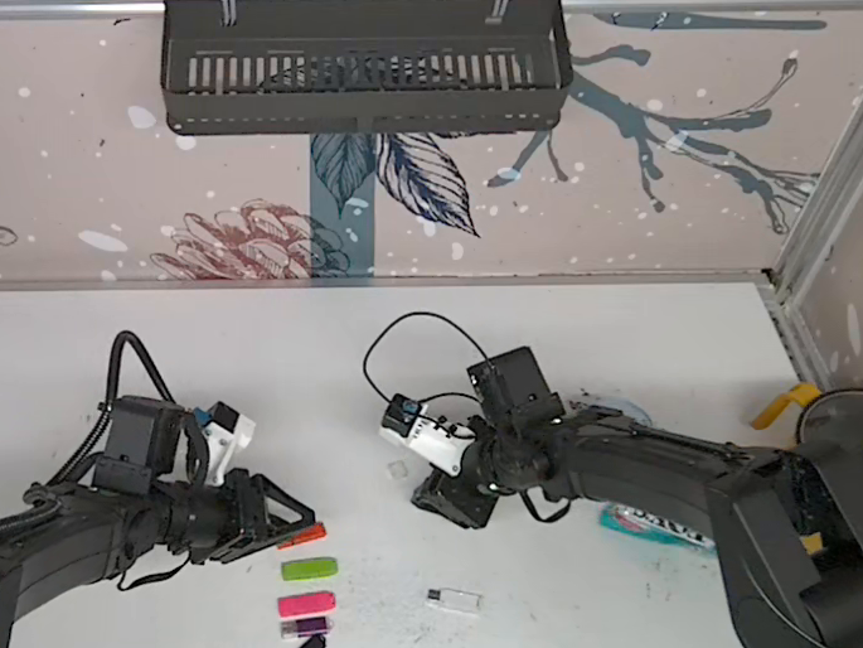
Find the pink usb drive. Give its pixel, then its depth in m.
(289, 605), 0.933 m
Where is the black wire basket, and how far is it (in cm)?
(231, 64), 96.0 cm
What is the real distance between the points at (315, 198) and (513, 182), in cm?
25.3
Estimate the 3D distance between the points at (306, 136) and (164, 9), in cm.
25.3
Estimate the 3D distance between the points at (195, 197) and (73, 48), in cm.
23.7
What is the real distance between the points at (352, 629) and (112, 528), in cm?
34.3
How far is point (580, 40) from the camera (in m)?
1.022
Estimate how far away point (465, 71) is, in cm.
107.9
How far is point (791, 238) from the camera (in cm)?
122.1
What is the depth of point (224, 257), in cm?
125.1
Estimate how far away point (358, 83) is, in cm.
106.4
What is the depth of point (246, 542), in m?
0.832
